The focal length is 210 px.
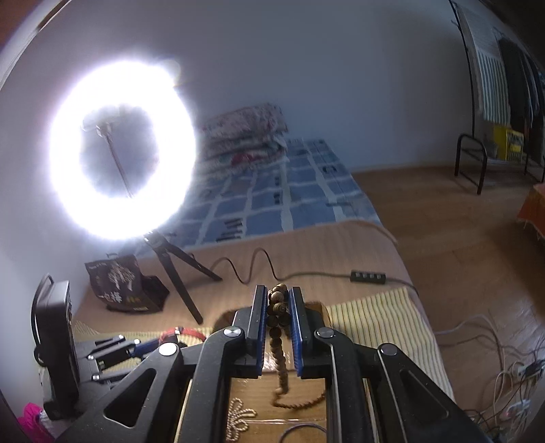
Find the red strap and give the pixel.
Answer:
[186, 332]

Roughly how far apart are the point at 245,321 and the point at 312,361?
0.036 m

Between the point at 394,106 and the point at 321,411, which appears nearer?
the point at 321,411

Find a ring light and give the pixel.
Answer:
(123,150)

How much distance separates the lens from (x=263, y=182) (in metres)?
0.884

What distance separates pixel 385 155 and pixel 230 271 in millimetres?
1521

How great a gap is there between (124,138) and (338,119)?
1429 mm

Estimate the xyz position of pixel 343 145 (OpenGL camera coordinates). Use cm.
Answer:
(51.4, 67.4, -139.3)

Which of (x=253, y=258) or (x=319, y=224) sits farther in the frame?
(x=319, y=224)

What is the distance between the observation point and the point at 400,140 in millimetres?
1295

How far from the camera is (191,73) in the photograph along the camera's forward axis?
41.92 inches

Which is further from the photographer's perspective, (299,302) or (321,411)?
(321,411)

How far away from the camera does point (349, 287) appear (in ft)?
1.196

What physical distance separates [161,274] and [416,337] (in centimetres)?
61.0

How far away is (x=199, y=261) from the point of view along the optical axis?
0.532m

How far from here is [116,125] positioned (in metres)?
0.197

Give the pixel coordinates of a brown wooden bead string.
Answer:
(275, 328)

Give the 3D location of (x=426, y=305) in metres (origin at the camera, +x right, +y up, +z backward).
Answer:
(0.542, -0.246, -0.572)

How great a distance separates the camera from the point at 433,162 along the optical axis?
4.412ft

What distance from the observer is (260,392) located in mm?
243
